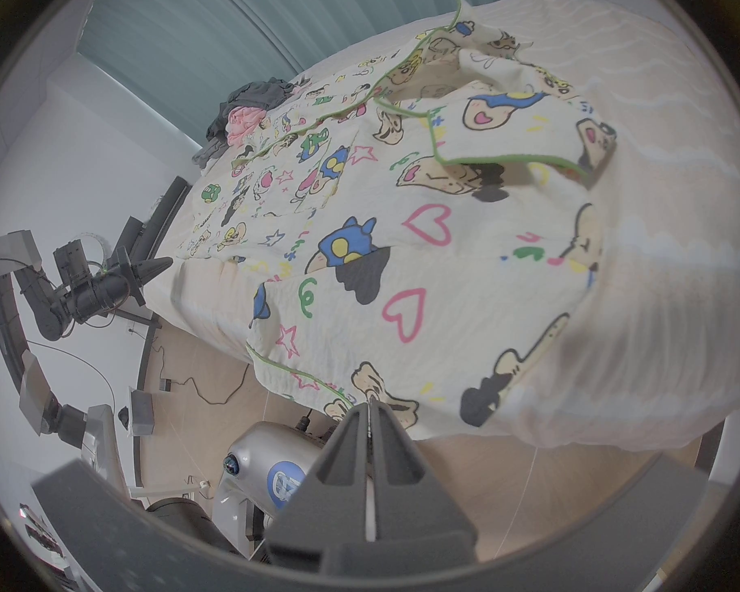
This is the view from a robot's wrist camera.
In terms of distance to the camera, between the point at (492, 386) and the point at (228, 168) the larger belongs to the point at (228, 168).
From the camera's viewpoint, the closer of the point at (188, 174) and the point at (536, 436) is the point at (536, 436).
From where the picture was taken, the point at (478, 443) is about 36.8 centimeters away.
Between the point at (465, 443) and the point at (344, 144), the one that lies farther from the camera is the point at (465, 443).
